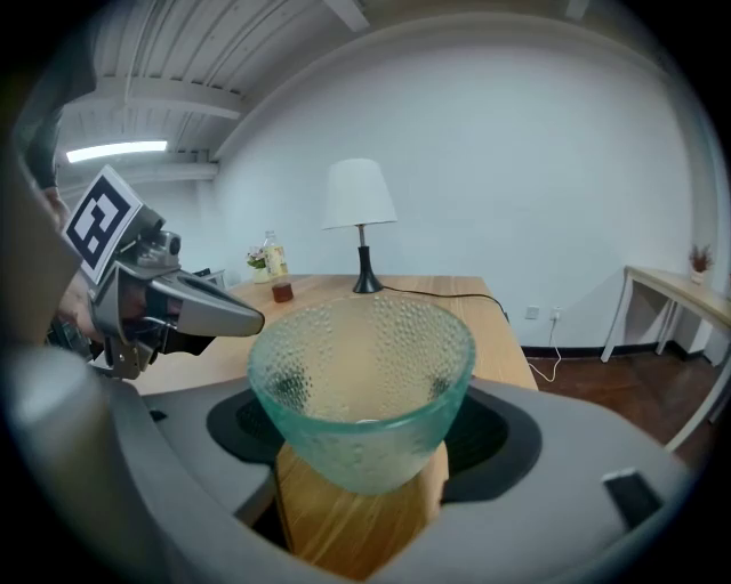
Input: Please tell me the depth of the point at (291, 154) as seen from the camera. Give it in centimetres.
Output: approx. 126.3 cm
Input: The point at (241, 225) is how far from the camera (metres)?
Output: approx. 1.921 m
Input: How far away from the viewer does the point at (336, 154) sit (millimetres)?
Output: approx. 1113 mm
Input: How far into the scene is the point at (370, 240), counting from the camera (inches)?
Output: approx. 49.1 in
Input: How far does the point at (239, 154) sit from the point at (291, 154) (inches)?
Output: approx. 41.2 in
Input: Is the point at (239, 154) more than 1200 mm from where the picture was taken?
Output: yes
